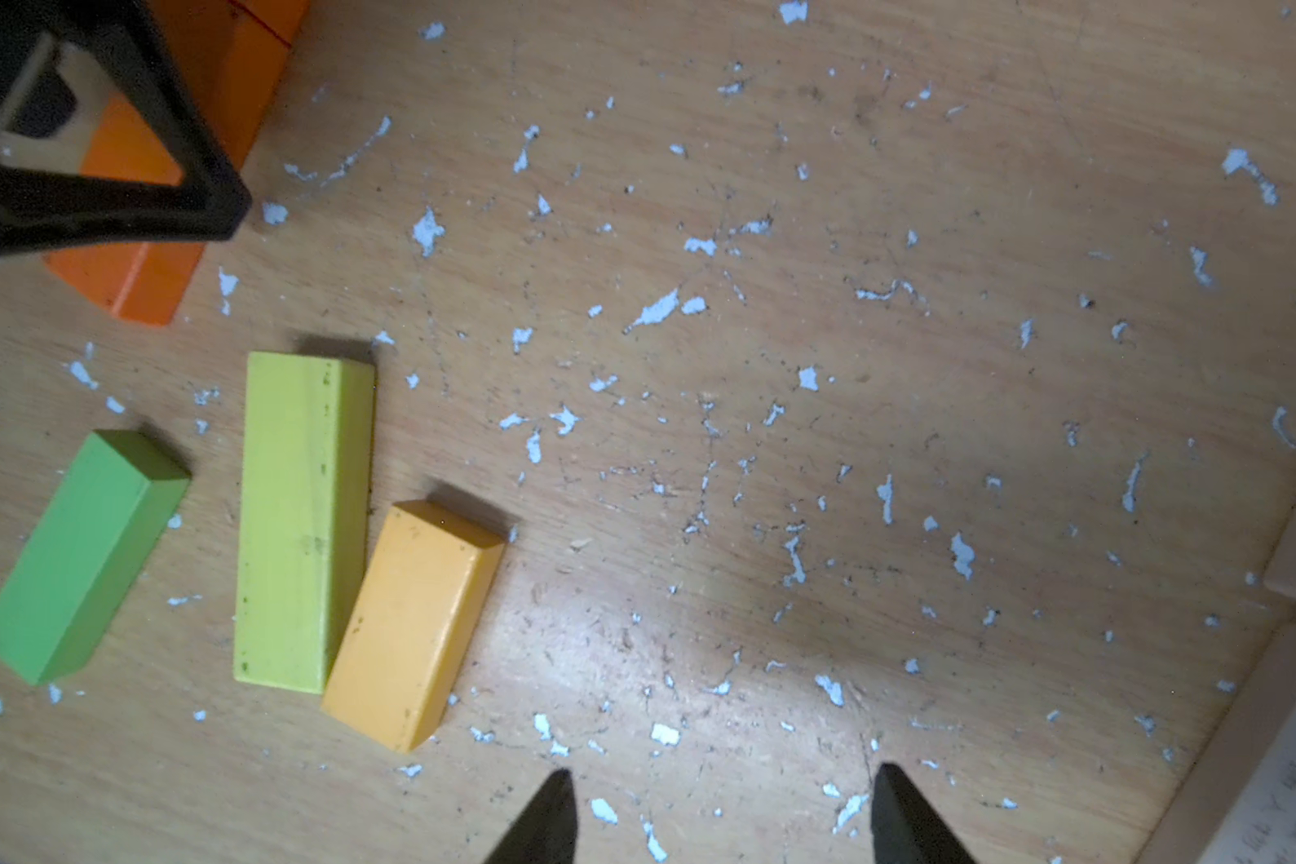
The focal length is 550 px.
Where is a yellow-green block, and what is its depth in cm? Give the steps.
Location: (305, 520)
Opposite edges: (295, 690), (313, 356)
Apparent size = √((313 - 295)² + (690 - 356)²) = 334 px
Physical size ≈ 8.9 cm
Depth = focal length · physical size / apparent size = 550 · 8.9 / 334 = 14.7 cm
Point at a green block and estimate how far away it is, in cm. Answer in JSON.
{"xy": [86, 554], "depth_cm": 16.5}
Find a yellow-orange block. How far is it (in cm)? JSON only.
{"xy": [415, 623], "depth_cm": 15.1}
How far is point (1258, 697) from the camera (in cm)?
13.6
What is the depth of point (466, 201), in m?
0.159
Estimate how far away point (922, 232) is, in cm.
14.5
